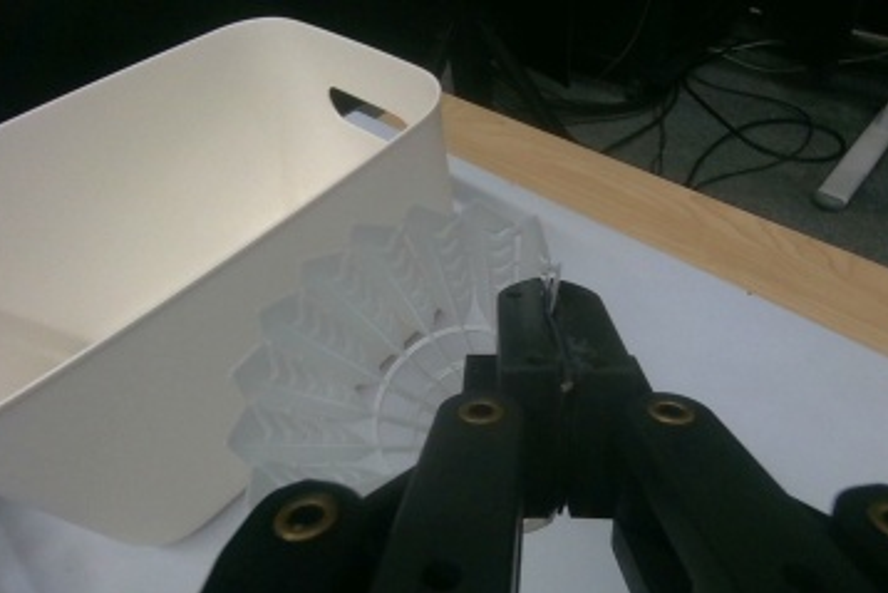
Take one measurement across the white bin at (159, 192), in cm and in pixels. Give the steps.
True size ~ 28.1 cm
Opposite edges: (208, 35), (208, 517)
Apparent size = 517 - 35 = 482 px
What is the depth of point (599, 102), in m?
1.62
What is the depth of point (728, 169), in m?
1.42
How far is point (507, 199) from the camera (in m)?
0.43
